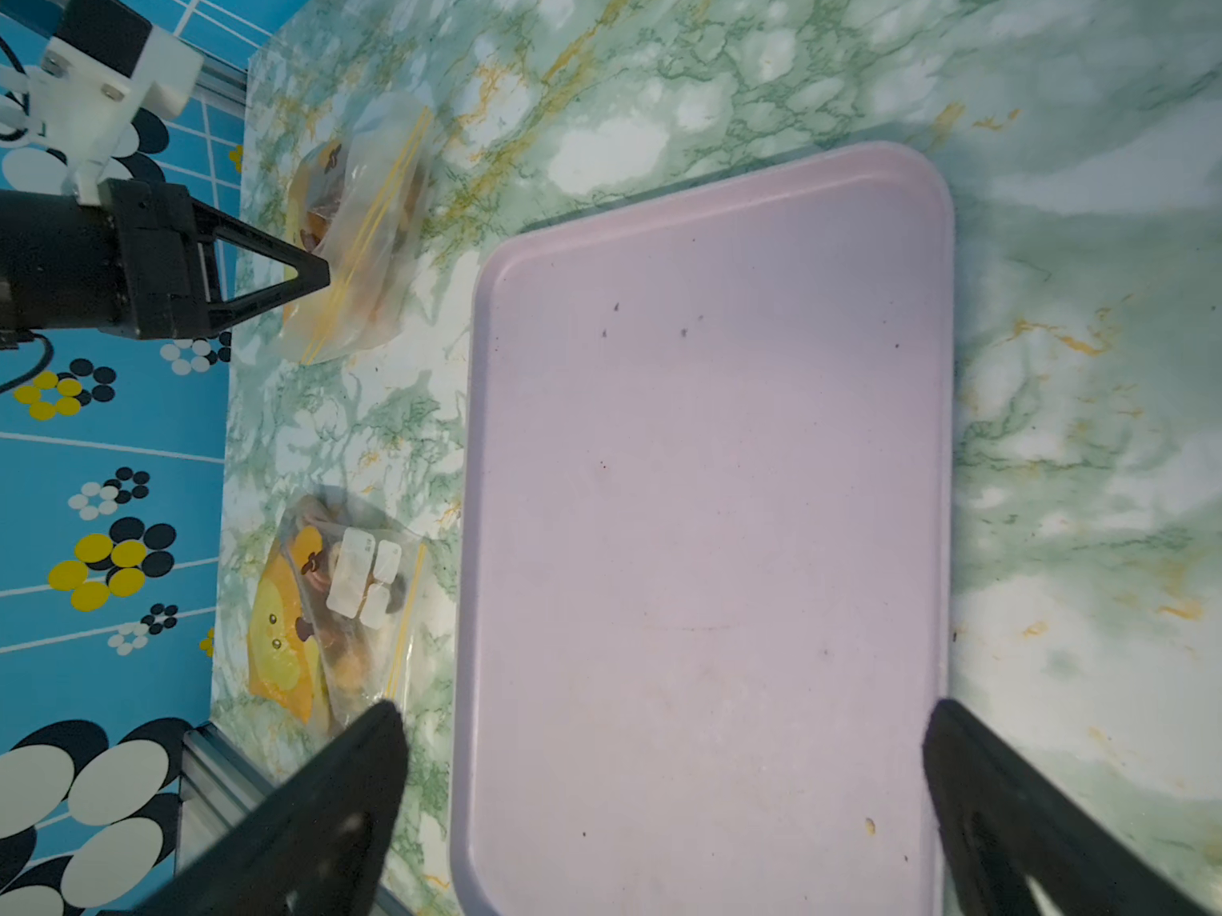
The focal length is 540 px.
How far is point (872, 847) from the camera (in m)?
0.200
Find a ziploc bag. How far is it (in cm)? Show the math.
Location: (329, 630)
Edge pixels: (313, 736), (354, 505)
Apparent size = sqrt((354 - 313)^2 + (736 - 505)^2) = 235 px
Actual size ≈ 17.3 cm
Depth = focal length * actual size / apparent size = 540 * 17.3 / 235 = 39.8 cm
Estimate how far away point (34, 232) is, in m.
0.235
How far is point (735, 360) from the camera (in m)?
0.241
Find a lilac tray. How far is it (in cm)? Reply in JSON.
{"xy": [708, 587], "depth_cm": 24.2}
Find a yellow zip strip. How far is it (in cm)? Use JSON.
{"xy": [420, 130], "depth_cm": 39.5}
